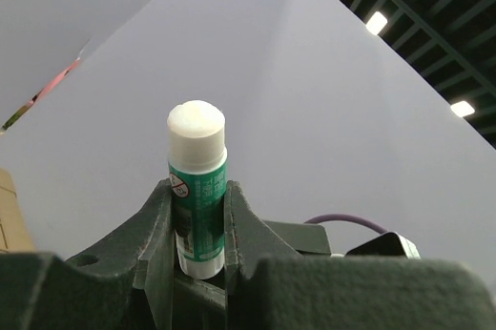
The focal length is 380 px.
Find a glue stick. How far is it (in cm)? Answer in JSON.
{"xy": [197, 149], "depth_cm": 11.6}
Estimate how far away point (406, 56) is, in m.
2.835
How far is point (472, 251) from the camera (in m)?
0.773
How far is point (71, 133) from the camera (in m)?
0.918
